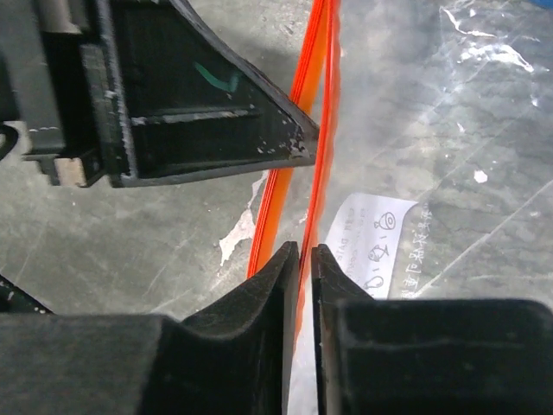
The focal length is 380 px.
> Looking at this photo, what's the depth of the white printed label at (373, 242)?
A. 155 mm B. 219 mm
B
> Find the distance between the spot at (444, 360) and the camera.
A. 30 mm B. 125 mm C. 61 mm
A
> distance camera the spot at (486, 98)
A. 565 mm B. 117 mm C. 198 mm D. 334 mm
C
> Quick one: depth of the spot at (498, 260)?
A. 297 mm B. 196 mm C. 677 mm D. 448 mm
B
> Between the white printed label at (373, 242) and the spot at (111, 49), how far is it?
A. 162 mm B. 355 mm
A
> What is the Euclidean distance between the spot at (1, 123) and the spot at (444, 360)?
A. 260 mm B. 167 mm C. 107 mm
B
